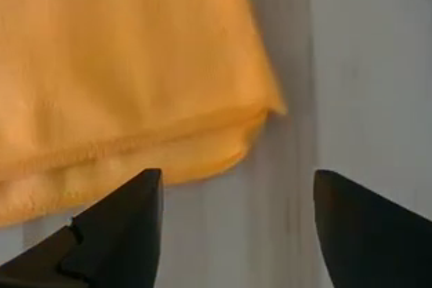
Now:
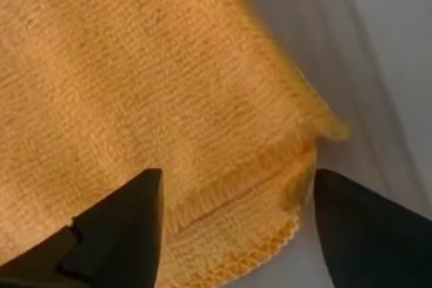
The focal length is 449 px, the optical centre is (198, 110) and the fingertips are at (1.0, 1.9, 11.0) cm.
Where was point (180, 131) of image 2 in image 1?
[189, 79]
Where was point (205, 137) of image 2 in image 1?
[203, 87]
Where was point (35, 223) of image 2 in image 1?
[81, 104]
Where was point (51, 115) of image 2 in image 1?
[112, 41]
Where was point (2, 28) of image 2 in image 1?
out of view
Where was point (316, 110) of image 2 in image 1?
[273, 90]
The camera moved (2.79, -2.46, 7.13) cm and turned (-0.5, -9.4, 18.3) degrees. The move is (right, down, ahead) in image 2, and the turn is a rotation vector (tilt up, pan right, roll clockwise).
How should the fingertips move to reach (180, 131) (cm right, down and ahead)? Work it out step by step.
Match in image 1: (189, 79)
Lens distortion: small
Corrected for the turn = (189, 79) rotated by (0.5, 9.4, -18.3) degrees = (252, 68)
Parallax in x = 252 - 180 = 72 px
Pixels from centre = 252 - 198 = 54 px
Depth = (focal length * move right - pixels from centre * move ahead) / parallax = (449 * 2.79 - 54 * 7.13) / 72 = (1252.71 - 385.02) / 72 = 867.69 / 72 = 12.1 cm
Right of the camera = (x - centre x) * depth / focal length = (180 - 198) * 12.1 / 449 = -0.5 cm
Down from the camera = (y - centre y) * depth / focal length = (131 - 110) * 12.1 / 449 = 0.6 cm
Offset = (right, down, depth) - fingertips = (-0.5, 0.6, 12.1) - (1.0, 1.9, 11.0) = (-1.5, -1.3, 1.1) cm
Would closing now pinch that exact spot? maybe
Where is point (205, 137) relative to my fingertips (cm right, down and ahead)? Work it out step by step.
Match in image 1: (203, 87)
Lens distortion: small
Corrected for the turn = (203, 87) rotated by (0.5, 9.4, -18.3) degrees = (268, 71)
Parallax in y = 71 - 137 = -66 px
Pixels from centre = 71 - 110 = -39 px
Depth = (focal length * move down - pixels from centre * move ahead) / parallax = (449 * (-2.46) - (-39) * 7.13) / (-66) = (-1104.54 - (-278.07)) / (-66) = -826.47 / (-66) = 12.5 cm
Right of the camera = (x - centre x) * depth / focal length = (205 - 198) * 12.5 / 449 = 0.2 cm
Down from the camera = (y - centre y) * depth / focal length = (137 - 110) * 12.5 / 449 = 0.8 cm
Offset = (right, down, depth) - fingertips = (0.2, 0.8, 12.5) - (1.0, 1.9, 11.0) = (-0.8, -1.1, 1.5) cm
Would closing now pinch that exact spot? no
